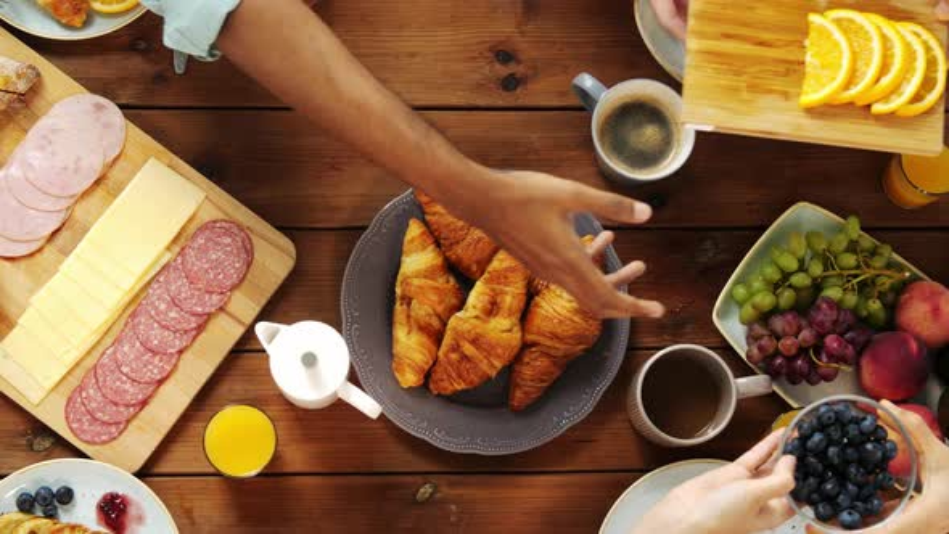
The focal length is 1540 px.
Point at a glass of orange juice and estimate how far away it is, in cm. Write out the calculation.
Position in the image: (240, 441)
Edges: (217, 470), (262, 410)
Apparent size = sqrt((262 - 217)**2 + (470 - 410)**2) = 75 px
True size ~ 6.6 cm
Depth = focal length * true size / apparent size = 1540 * 6.6 / 75 = 135.5 cm
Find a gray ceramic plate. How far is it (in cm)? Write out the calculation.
Position in the image: (478, 404)
Edges: (343, 288), (575, 423)
Apparent size = sqrt((575 - 343)**2 + (423 - 288)**2) = 268 px
True size ~ 23.3 cm
Depth = focal length * true size / apparent size = 1540 * 23.3 / 268 = 133.9 cm
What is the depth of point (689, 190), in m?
1.423
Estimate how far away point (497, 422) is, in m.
1.338
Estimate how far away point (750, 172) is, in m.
1.427
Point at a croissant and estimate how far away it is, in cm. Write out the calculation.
Position in the image: (550, 341)
Edges: (515, 410), (591, 237)
Apparent size = sqrt((591 - 515)**2 + (410 - 237)**2) = 189 px
True size ~ 16.3 cm
Depth = focal length * true size / apparent size = 1540 * 16.3 / 189 = 132.8 cm
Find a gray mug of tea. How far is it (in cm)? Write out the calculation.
Position in the image: (636, 127)
Edges: (579, 74), (677, 169)
Apparent size = sqrt((677 - 579)**2 + (169 - 74)**2) = 136 px
True size ~ 12.2 cm
Depth = focal length * true size / apparent size = 1540 * 12.2 / 136 = 138.1 cm
